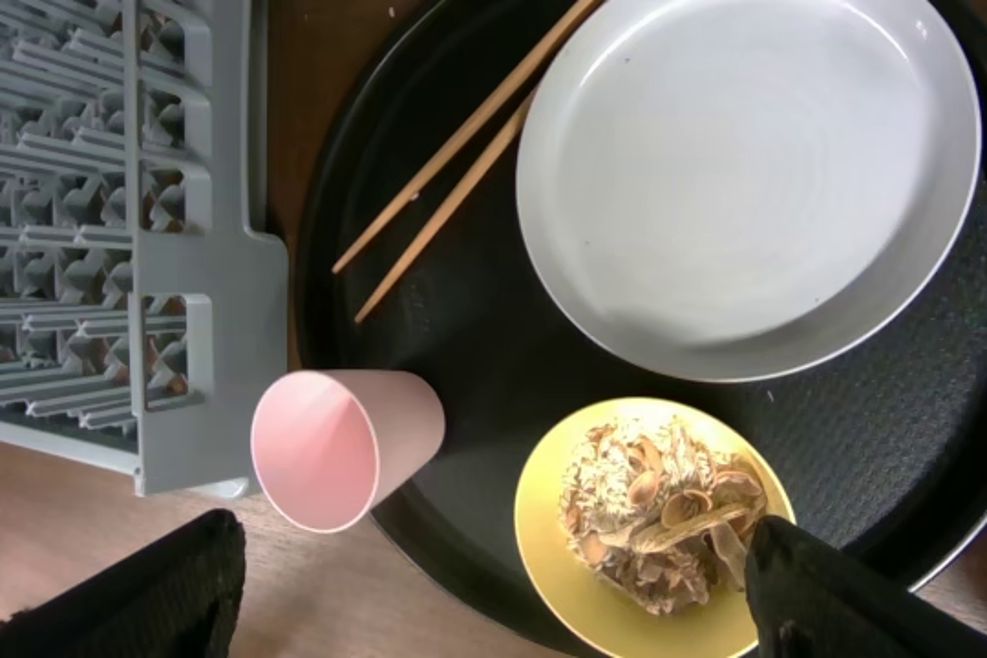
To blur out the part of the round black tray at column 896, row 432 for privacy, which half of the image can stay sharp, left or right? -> left
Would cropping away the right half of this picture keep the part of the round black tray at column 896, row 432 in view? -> no
